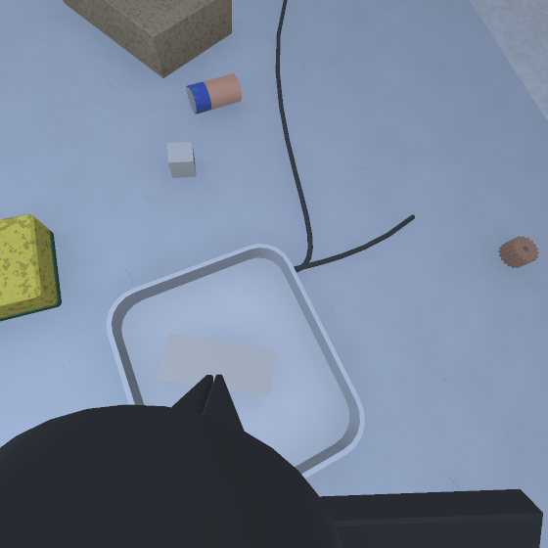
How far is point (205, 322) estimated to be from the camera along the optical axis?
0.255 m

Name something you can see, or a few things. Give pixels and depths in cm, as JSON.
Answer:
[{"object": "gear", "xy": [519, 251], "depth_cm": 29.7}, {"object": "cube", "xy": [181, 159], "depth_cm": 28.3}, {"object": "battery", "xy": [214, 93], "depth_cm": 31.3}, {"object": "tray", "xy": [251, 315], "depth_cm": 26.2}]

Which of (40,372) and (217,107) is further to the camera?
(217,107)

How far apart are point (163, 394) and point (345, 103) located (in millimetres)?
351

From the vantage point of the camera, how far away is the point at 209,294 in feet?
0.865

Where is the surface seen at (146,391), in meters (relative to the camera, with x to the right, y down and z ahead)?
(-0.094, 0.087, 0.233)

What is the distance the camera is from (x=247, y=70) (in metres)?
0.359

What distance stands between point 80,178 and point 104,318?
0.135 m

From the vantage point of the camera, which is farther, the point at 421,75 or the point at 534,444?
the point at 421,75

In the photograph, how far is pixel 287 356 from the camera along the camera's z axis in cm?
25.4

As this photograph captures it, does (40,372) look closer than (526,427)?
Yes

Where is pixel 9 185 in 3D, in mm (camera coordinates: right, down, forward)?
(-233, -78, 279)

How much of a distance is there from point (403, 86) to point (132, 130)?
0.315 metres

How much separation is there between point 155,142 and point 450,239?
308mm

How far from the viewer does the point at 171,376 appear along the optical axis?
210mm

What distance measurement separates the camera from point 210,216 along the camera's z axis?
0.292m

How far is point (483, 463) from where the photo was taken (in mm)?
247

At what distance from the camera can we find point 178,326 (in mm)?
252
